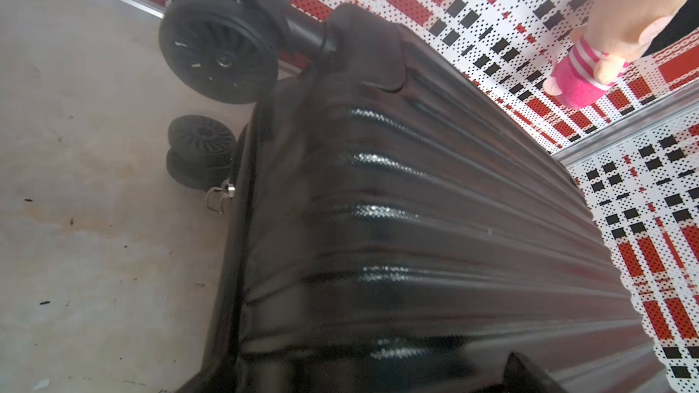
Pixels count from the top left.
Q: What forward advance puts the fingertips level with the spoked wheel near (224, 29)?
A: About 8.8 centimeters.
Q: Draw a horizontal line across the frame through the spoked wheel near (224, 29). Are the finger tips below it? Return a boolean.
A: True.
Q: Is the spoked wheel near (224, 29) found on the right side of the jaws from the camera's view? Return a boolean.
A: False
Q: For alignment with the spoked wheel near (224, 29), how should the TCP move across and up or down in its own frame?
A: Left by 6.6 centimeters / up by 10.0 centimeters.
